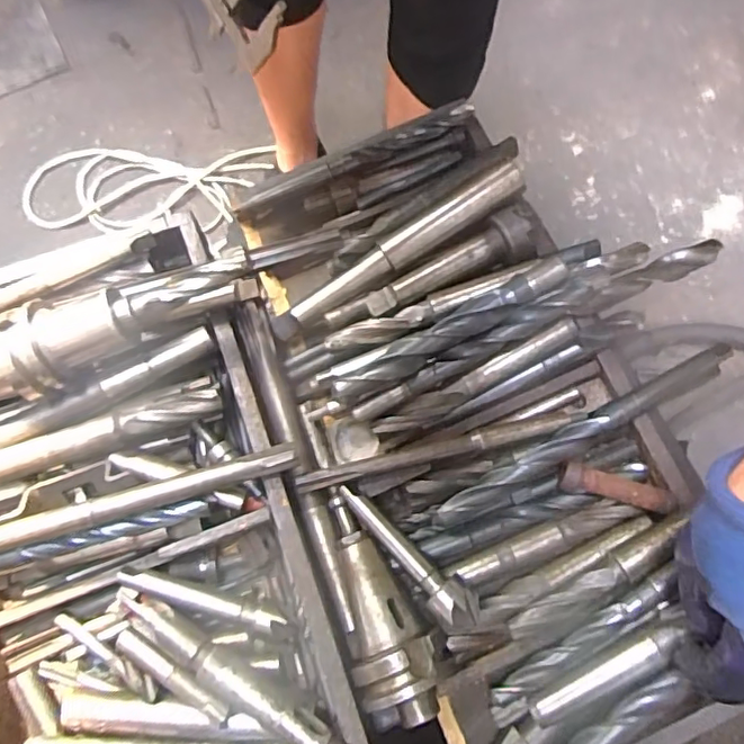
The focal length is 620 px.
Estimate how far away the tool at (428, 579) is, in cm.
40.7
